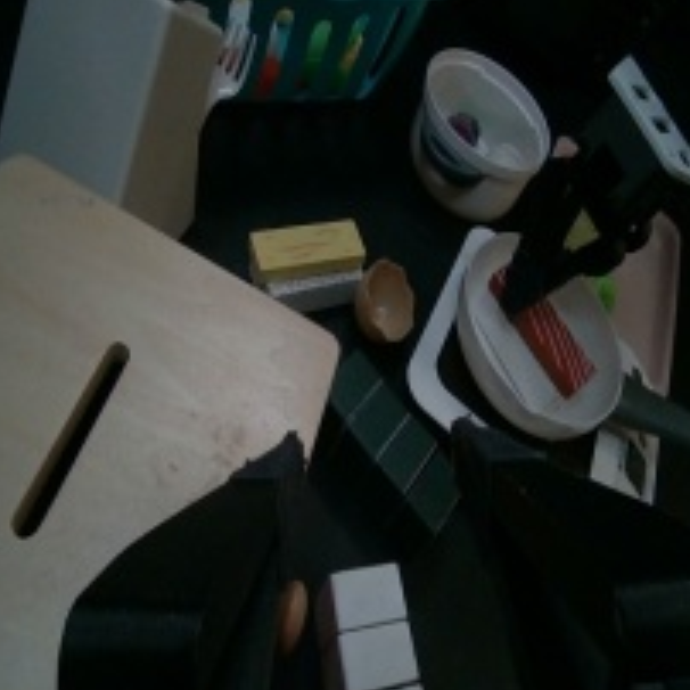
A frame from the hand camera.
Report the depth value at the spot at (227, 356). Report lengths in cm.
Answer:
That's 20.4 centimeters.
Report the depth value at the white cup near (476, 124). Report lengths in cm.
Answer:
That's 49.9 centimeters.
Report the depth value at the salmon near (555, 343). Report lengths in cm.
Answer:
That's 34.2 centimeters.
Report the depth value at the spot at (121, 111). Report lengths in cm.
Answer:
That's 26.2 centimeters.
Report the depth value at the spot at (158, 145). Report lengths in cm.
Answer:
That's 28.4 centimeters.
